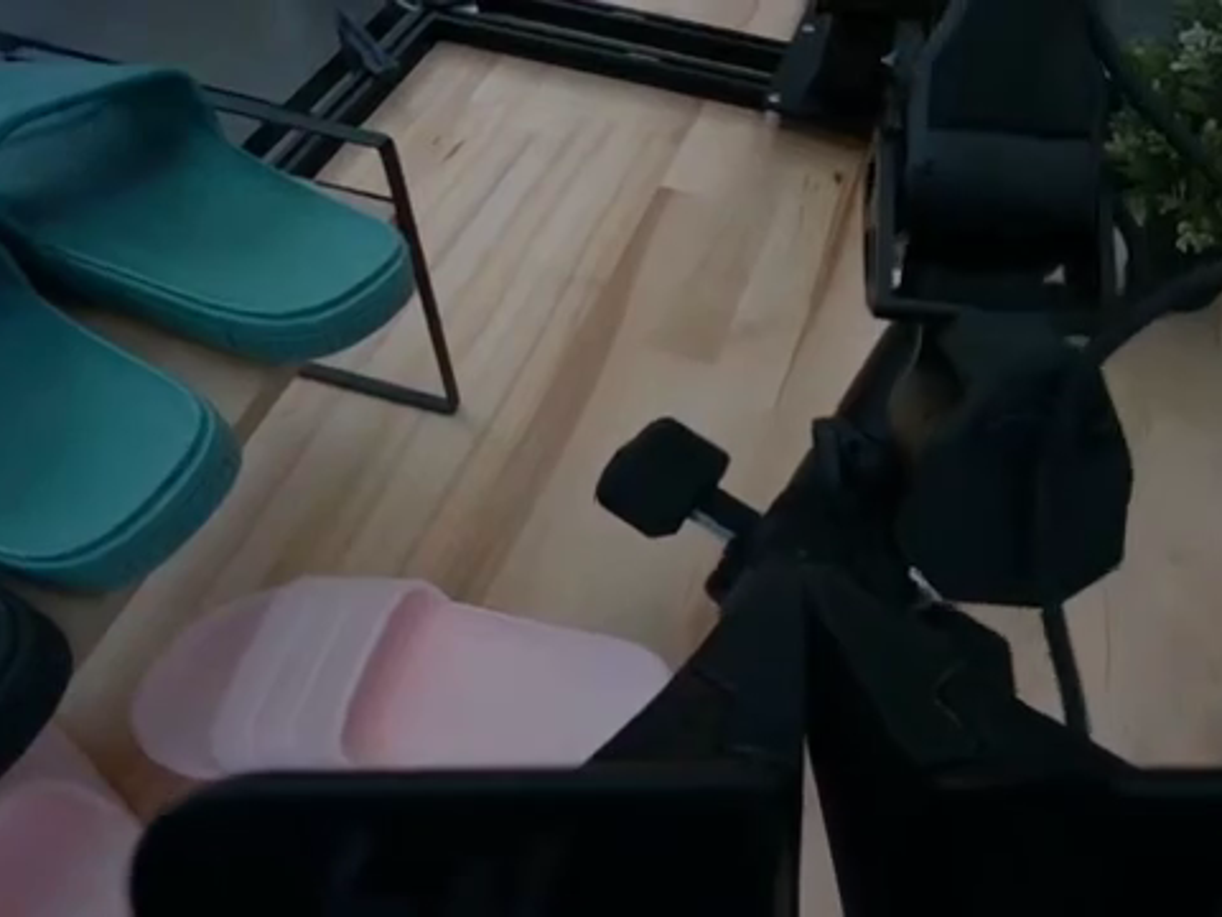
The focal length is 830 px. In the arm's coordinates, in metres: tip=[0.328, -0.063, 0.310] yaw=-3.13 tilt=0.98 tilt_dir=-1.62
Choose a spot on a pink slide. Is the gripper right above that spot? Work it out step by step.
Pink slide: pixel (388, 676)
Where the gripper would land: below the picture
Error right in the picture ≈ -0.157 m
Error up in the picture ≈ 0.112 m
Picture right, in the arm's axes = (cos(yaw), sin(yaw)) = (cos(-3.13), sin(-3.13)) = (-1.000, -0.012)
Picture up, in the arm's axes = (-sin(yaw), cos(yaw)) = (0.012, -1.000)
Move = error right × picture right + error up × picture up = -0.157 × (-1.000, -0.012) + 0.112 × (0.012, -1.000) = (0.158, -0.110) m
New position = tip + move = (0.328, -0.063) + (0.158, -0.110) = (0.486, -0.173) m
Length of the move = √(0.158² + (-0.110)²) = 0.193 m
Lined up (within 0.02 m)? 0.193 ≥ 0.02, so no
